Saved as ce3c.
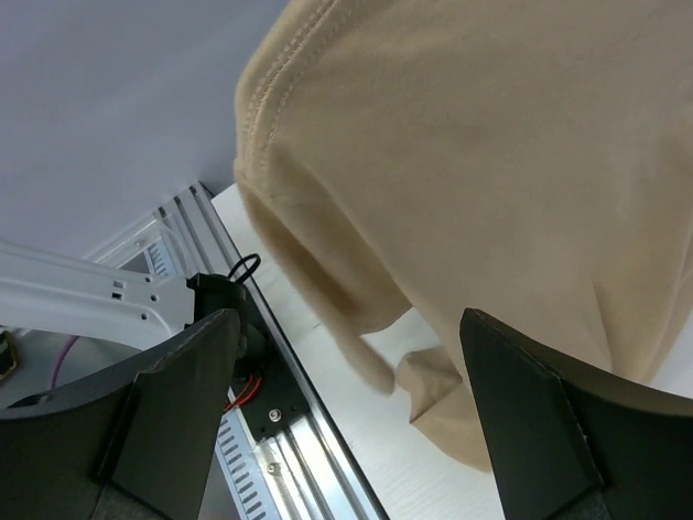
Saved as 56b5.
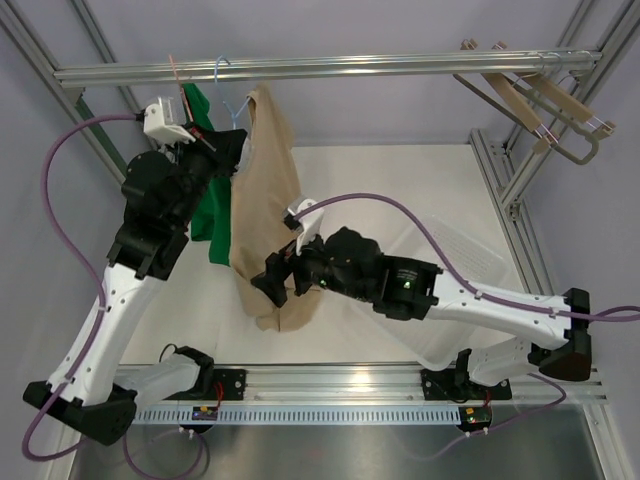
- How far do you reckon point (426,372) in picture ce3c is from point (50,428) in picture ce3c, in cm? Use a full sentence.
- Point (426,372) in picture ce3c and point (50,428) in picture ce3c sit about 41.2 cm from each other.
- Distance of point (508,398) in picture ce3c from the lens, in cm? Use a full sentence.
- Measured from the camera, point (508,398) in picture ce3c is 10.8 cm away.
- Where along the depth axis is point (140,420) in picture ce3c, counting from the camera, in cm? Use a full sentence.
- From where the picture was taken, point (140,420) in picture ce3c is about 8.4 cm away.
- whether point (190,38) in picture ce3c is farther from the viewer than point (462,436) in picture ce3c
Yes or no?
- yes
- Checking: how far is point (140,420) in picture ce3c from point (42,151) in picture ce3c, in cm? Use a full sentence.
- The actual distance between point (140,420) in picture ce3c and point (42,151) in picture ce3c is close to 57.6 cm.
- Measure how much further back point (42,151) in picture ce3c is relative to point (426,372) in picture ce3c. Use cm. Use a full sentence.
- The range offset of point (42,151) in picture ce3c beyond point (426,372) in picture ce3c is 8.5 cm.
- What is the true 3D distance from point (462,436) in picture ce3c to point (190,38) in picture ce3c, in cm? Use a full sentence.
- Point (462,436) in picture ce3c and point (190,38) in picture ce3c sit about 52.5 cm from each other.
